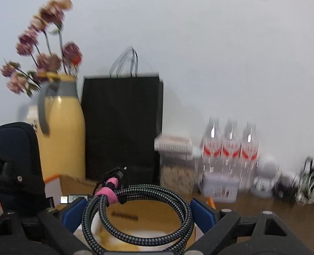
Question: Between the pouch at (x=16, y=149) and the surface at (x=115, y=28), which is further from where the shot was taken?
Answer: surface at (x=115, y=28)

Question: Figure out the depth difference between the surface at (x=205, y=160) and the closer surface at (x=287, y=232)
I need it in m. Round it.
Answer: 0.49

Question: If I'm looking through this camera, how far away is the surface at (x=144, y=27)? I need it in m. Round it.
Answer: 0.61

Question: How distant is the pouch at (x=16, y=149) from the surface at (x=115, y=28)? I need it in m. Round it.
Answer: 0.62

